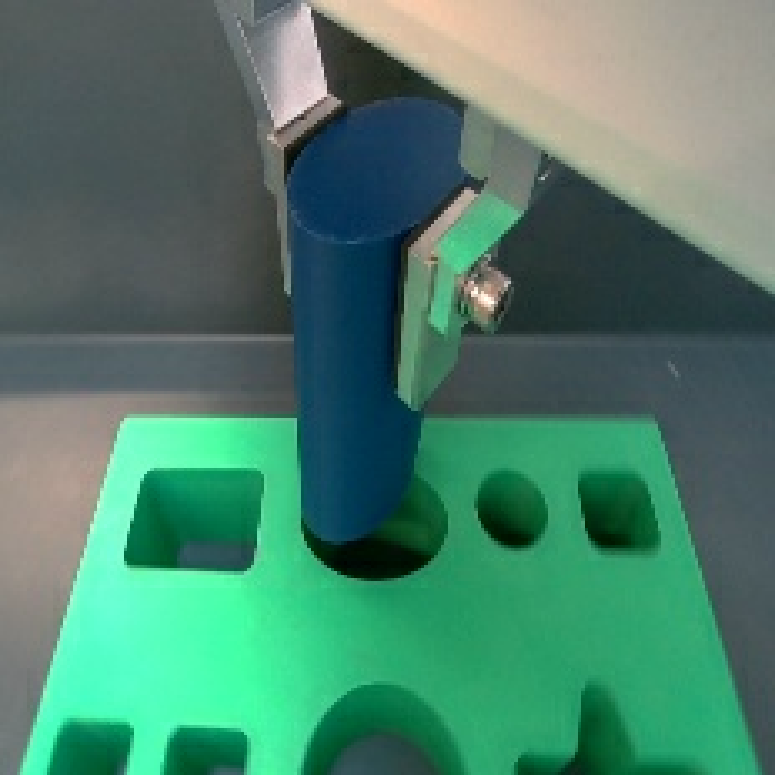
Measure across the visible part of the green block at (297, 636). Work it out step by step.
Real span ~ 22.8 cm
Edge pixels: (61, 636), (716, 636)
Apparent span = 716 - 61 = 655 px
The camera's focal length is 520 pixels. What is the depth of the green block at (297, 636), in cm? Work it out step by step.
Depth = focal length * real span / apparent span = 520 * 22.8 / 655 = 18.1 cm
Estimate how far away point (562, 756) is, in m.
0.160
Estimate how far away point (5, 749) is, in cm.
21.9
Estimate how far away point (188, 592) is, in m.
0.193
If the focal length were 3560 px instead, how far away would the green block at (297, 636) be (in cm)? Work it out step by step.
Depth = focal length * real span / apparent span = 3560 * 22.8 / 655 = 123.9 cm
